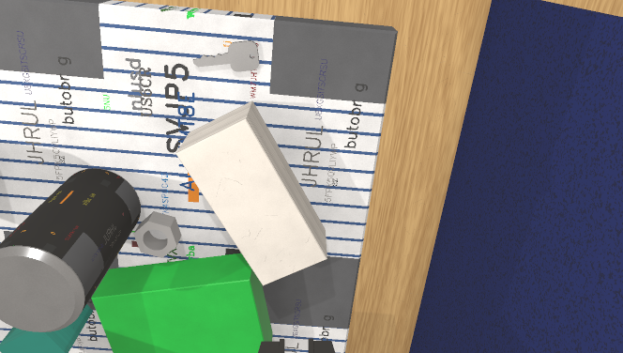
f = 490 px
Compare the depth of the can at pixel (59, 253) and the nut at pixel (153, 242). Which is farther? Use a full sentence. Of the can at pixel (59, 253) and the nut at pixel (153, 242), the more distant from the viewpoint is the nut.
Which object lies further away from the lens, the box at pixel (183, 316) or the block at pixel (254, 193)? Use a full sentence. In terms of distance to the camera, between the box at pixel (183, 316) and the block at pixel (254, 193) the larger belongs to the box.
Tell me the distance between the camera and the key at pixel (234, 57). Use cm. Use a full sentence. The depth of the key at pixel (234, 57) is 35.4 centimetres.
